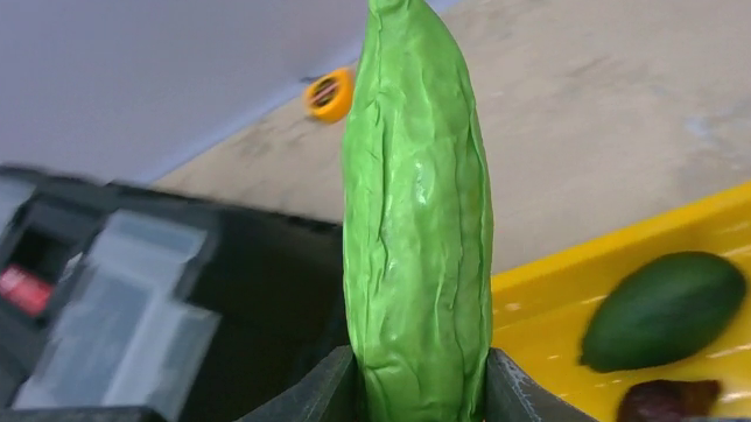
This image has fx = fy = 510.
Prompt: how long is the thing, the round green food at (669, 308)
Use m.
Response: 0.100

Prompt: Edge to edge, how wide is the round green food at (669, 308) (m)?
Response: 0.054

